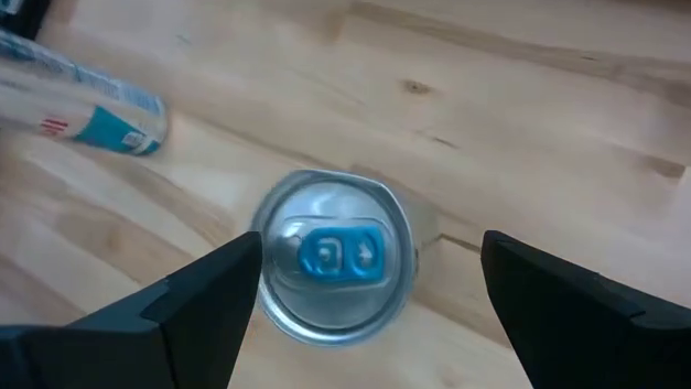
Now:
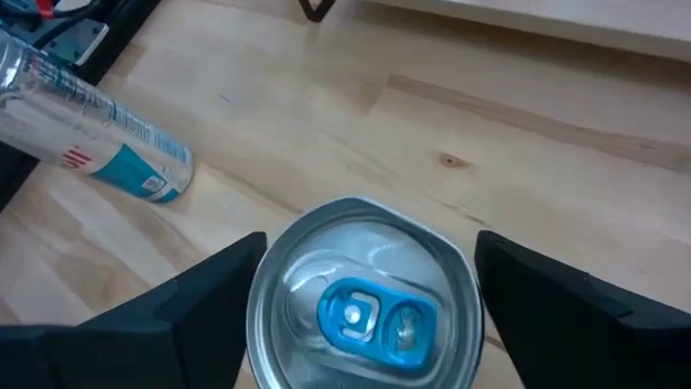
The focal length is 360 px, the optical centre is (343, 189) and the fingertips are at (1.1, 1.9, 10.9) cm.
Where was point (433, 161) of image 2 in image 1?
[400, 89]
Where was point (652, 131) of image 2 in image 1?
[595, 43]
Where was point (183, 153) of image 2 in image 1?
[155, 105]
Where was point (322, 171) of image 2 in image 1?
[296, 108]
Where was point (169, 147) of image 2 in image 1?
[140, 100]
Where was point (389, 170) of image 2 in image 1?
[361, 102]
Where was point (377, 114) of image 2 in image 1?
[343, 45]
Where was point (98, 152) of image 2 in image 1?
[73, 117]
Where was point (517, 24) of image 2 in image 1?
out of view
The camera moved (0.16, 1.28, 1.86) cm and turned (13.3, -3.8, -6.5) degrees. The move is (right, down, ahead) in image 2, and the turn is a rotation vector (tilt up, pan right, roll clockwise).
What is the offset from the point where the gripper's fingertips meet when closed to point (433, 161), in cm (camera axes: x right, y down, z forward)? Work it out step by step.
In image 1: (400, 89)
Lens distortion: small
Corrected for the turn = (400, 89) rotated by (-13.3, 3.8, 6.5) degrees = (429, 182)
Shift in y = 182 − 161 = 21 px
Pixels from centre = 182 − 189 = -7 px
Depth = (focal length × move down − pixels from centre × move ahead) / shift = (360 × 1.28 − (-7) × 1.86) / 21 = (460.8 − (-13.02)) / 21 = 473.82 / 21 = 22.6 cm
Right of the camera = (x − centre x) × depth / focal length = (433 − 343) × 22.6 / 360 = 5.7 cm
Down from the camera = (y − centre y) × depth / focal length = (161 − 189) × 22.6 / 360 = -1.8 cm
From the fingertips = (right, down, depth) − fingertips = (5.7, -1.8, 22.6) − (1.1, 1.9, 10.9) = (4.6, -3.7, 11.7) cm
Between the fingers? no
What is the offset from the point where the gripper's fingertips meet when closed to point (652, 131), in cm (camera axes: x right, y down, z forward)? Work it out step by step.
In image 1: (595, 43)
Lens distortion: small
Corrected for the turn = (595, 43) rotated by (-13.3, 3.8, 6.5) degrees = (627, 158)
Shift in y = 158 − 131 = 27 px
Pixels from centre = 158 − 189 = -31 px
Depth = (focal length × move down − pixels from centre × move ahead) / shift = (360 × 1.28 − (-31) × 1.86) / 27 = (460.8 − (-57.66)) / 27 = 518.46 / 27 = 19.2 cm
Right of the camera ≈ 16.8 cm
Down from the camera ≈ -3.1 cm
From the fingertips = (right, down, depth) − fingertips = (16.8, -3.1, 19.2) − (1.1, 1.9, 10.9) = (15.7, -5.0, 8.3) cm
Between the fingers? no
